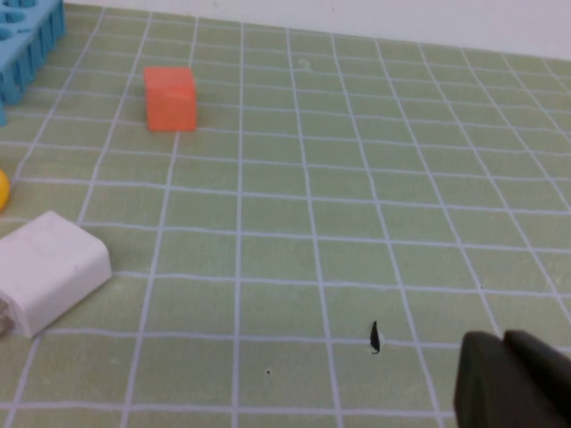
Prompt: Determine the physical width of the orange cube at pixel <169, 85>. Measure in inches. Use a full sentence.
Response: Edge to edge, the orange cube at pixel <169, 85> spans 1.4 inches.

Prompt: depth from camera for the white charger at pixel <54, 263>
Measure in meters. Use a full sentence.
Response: The white charger at pixel <54, 263> appears at a camera distance of 0.269 meters.

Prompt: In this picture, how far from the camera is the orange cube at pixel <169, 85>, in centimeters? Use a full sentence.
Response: The orange cube at pixel <169, 85> sits 40.9 centimeters from the camera.

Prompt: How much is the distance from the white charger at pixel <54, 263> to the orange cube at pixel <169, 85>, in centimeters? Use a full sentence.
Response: The segment joining the white charger at pixel <54, 263> and the orange cube at pixel <169, 85> has a length of 18.9 centimeters.

